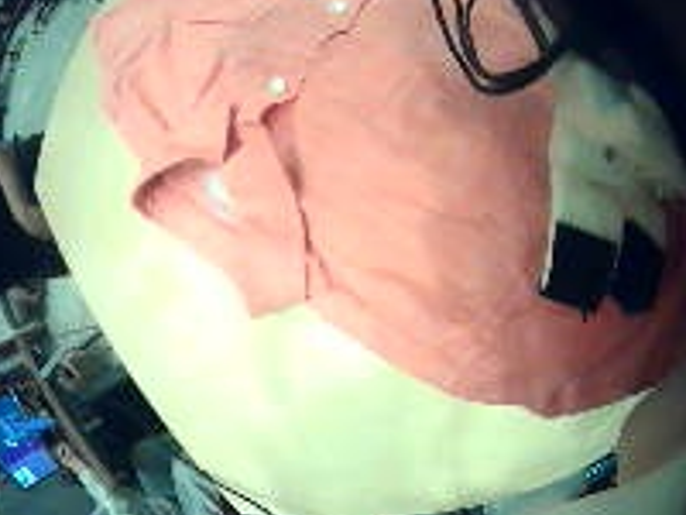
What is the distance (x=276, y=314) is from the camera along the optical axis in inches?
7.52

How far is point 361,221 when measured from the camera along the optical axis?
16.1cm

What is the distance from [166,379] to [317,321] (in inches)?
9.18

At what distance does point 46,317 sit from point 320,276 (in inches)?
175.45

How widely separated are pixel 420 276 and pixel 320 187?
0.08 metres

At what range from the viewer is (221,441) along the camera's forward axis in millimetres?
236

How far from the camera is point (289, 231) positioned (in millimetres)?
166

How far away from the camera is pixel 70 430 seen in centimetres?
40.4

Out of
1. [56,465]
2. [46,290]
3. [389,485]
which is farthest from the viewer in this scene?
[46,290]

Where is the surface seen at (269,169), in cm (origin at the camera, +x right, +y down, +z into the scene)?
(-4.3, -5.7, 16.0)

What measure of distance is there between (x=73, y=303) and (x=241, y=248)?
2.88 m

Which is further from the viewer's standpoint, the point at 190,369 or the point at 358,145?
the point at 190,369

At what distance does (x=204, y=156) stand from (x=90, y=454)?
1.06 metres

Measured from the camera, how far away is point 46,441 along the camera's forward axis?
1.948 feet

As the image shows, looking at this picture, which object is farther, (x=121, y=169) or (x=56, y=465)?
(x=56, y=465)

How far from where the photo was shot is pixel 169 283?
21.5 centimetres

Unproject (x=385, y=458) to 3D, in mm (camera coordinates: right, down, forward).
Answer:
(49, 166, 182)

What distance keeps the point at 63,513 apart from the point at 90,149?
100.37 inches

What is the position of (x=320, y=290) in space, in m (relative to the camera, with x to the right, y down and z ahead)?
(-0.014, 0.021, 0.169)

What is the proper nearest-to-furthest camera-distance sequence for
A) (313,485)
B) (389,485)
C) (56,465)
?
(389,485) < (313,485) < (56,465)

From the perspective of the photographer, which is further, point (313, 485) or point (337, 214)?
point (313, 485)

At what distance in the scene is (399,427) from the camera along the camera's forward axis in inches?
6.96

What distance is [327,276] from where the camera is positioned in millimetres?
169
